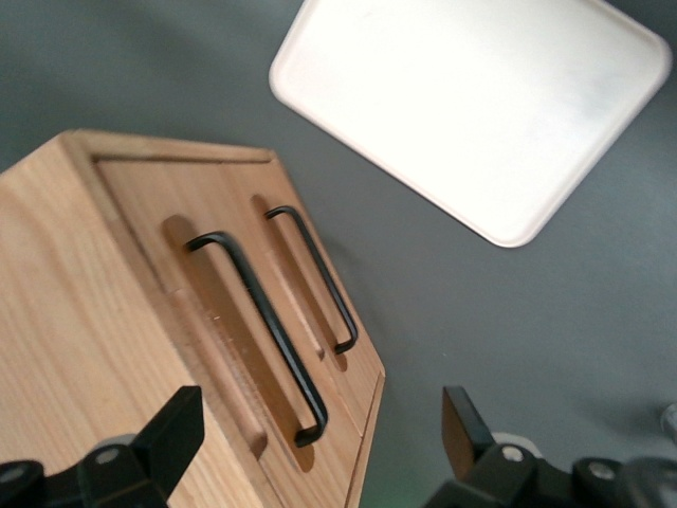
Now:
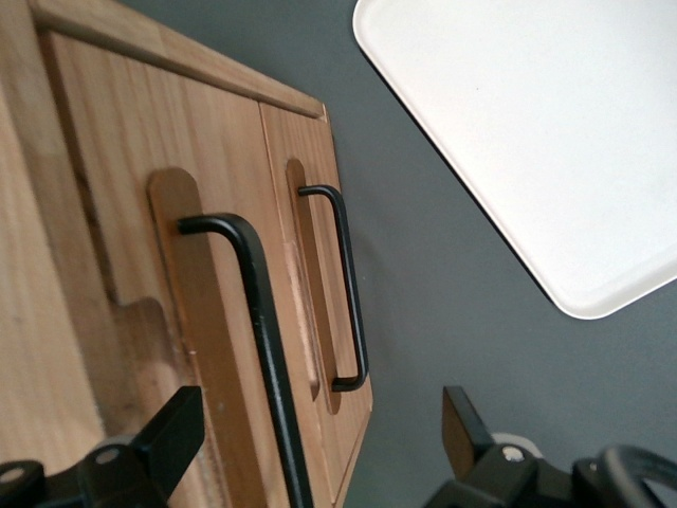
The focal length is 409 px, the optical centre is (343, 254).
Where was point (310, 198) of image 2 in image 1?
[276, 219]
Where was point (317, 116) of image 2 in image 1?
[269, 161]
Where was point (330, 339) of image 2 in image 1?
[323, 316]
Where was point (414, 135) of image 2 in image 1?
[344, 152]
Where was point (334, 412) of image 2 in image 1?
[343, 369]
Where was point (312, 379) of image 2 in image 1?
[318, 348]
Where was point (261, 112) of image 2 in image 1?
[223, 169]
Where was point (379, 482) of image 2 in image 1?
[413, 436]
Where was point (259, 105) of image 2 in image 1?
[220, 165]
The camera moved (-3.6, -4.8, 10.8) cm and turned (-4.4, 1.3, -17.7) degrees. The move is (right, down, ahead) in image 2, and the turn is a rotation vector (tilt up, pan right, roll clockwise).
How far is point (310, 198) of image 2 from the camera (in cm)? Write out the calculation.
Match in image 1: (276, 219)
Lens distortion: small
With the camera's turn undone = (276, 219) rotated by (4.4, -1.3, 17.7) degrees = (285, 167)
Parallax in y = 167 - 198 = -31 px
Pixels from centre = 167 - 254 = -87 px
Depth = (focal length * move down - pixels from centre * move ahead) / parallax = (409 * (-4.8) - (-87) * 10.8) / (-31) = (-1963.2 - (-939.6)) / (-31) = -1023.6 / (-31) = 33.0 cm
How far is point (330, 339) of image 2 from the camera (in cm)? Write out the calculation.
Match in image 1: (323, 316)
Lens distortion: small
With the camera's turn undone = (323, 316) rotated by (4.4, -1.3, 17.7) degrees = (301, 274)
Parallax in y = 274 - 339 = -65 px
Pixels from centre = 274 - 254 = 20 px
Depth = (focal length * move down - pixels from centre * move ahead) / parallax = (409 * (-4.8) - 20 * 10.8) / (-65) = (-1963.2 - 216) / (-65) = -2179.2 / (-65) = 33.5 cm
